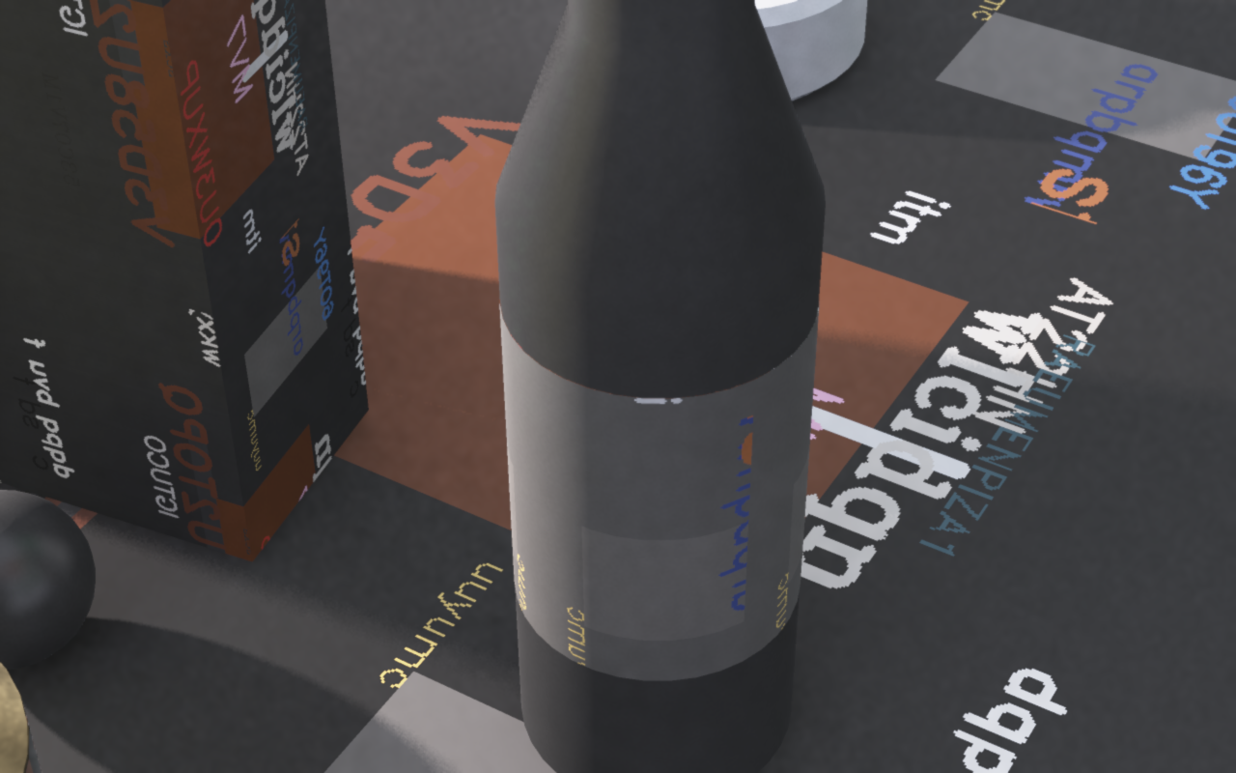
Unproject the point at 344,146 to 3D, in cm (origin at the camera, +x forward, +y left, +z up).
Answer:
(65.7, 8.1, 7.1)

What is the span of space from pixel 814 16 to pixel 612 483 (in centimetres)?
27.9

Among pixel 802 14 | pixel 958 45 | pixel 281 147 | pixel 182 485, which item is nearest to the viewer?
pixel 281 147

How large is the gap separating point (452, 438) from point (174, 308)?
101 mm

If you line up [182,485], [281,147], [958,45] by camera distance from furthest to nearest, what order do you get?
[958,45], [182,485], [281,147]

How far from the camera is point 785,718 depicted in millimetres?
481

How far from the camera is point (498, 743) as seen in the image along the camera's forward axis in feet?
1.59

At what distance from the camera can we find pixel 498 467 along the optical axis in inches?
21.70

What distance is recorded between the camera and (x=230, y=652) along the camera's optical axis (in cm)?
50.5

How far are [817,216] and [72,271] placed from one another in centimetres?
18.0

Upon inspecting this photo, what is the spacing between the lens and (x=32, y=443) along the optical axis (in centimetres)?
53.2

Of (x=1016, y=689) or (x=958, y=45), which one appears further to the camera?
(x=958, y=45)

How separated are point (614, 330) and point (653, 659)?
3.30 inches

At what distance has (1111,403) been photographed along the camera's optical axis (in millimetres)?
568

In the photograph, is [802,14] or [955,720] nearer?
[955,720]

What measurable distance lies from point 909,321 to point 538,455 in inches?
7.86

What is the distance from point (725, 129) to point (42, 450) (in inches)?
9.05

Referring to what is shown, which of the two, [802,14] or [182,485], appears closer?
[182,485]

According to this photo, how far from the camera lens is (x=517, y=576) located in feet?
1.50

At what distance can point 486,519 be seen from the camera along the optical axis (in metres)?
0.54

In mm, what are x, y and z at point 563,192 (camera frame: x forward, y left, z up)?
(380, 9, 33)

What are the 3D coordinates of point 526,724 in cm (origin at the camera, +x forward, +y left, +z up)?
(48.5, 2.0, -7.4)

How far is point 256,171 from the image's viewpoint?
0.48 m
